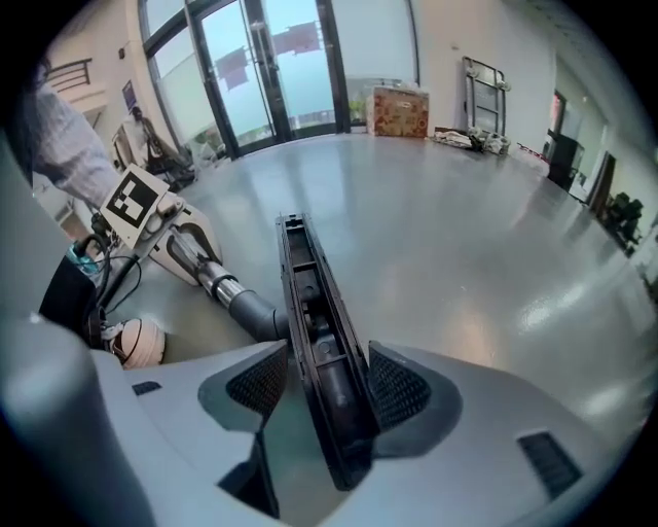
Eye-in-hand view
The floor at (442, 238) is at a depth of 10.3 in.
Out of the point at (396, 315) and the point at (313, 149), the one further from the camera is the point at (313, 149).
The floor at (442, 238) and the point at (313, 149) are 46.4 in apart.
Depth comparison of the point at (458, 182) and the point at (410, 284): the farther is the point at (458, 182).
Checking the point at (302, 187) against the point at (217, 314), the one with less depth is the point at (217, 314).
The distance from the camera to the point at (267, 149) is 64.8 in.
